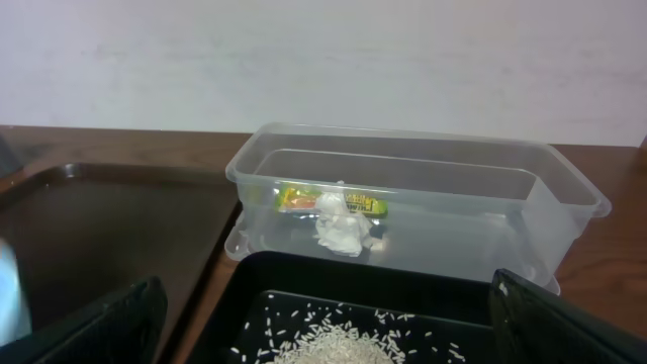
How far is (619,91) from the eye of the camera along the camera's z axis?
535mm

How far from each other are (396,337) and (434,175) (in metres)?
0.195

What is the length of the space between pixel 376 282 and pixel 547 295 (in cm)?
20.5

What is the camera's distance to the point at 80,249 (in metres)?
0.340

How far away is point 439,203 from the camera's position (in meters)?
0.266

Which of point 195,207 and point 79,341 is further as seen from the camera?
point 195,207

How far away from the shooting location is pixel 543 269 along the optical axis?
11.77 inches

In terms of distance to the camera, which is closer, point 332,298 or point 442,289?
point 442,289

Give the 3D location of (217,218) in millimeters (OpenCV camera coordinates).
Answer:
(-122, 46, 390)

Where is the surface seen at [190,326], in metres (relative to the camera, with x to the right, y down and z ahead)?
(-0.107, 0.120, 0.268)

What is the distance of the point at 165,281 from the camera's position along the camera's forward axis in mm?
307

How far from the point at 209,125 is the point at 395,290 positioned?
0.477 m

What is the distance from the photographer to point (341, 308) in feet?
0.921

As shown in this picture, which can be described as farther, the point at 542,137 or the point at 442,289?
the point at 542,137

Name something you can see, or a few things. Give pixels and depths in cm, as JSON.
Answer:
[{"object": "tub", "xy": [566, 192], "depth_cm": 29.0}, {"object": "rice", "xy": [344, 343], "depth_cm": 25.2}, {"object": "black tray", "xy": [302, 278], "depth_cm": 28.6}]

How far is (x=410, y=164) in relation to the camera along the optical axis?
0.381 m

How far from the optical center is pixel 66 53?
1.842 feet

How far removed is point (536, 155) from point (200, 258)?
361mm
